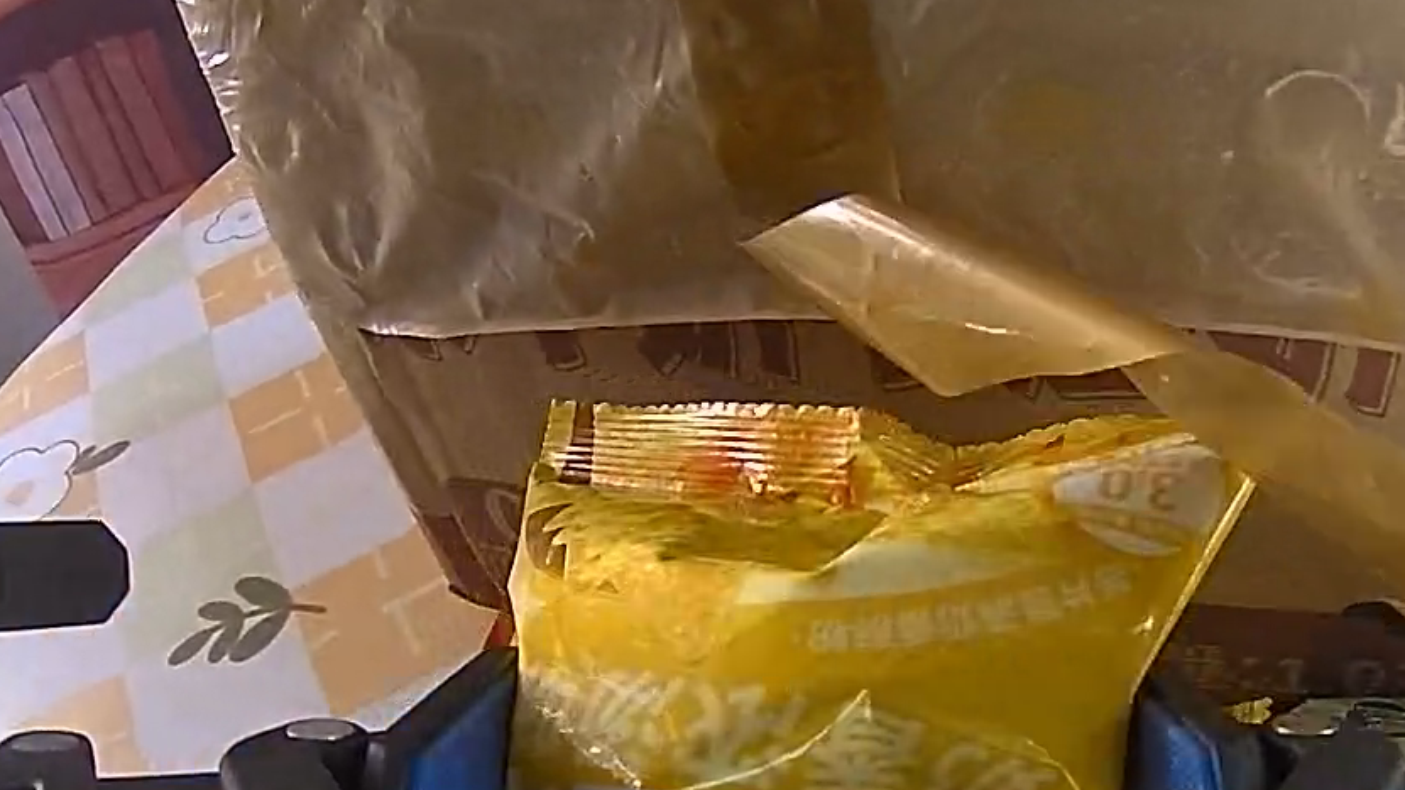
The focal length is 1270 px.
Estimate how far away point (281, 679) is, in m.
0.30
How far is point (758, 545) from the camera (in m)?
0.12
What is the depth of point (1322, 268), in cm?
16.5
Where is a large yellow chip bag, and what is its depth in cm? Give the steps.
Pixel: (830, 665)
Edges: (516, 714), (1125, 736)
Apparent size = √((1125 - 516)² + (736 - 714)²) = 609 px
Real size ≈ 5.8 cm
Depth = focal length × real size / apparent size = 1270 × 5.8 / 609 = 12.1 cm
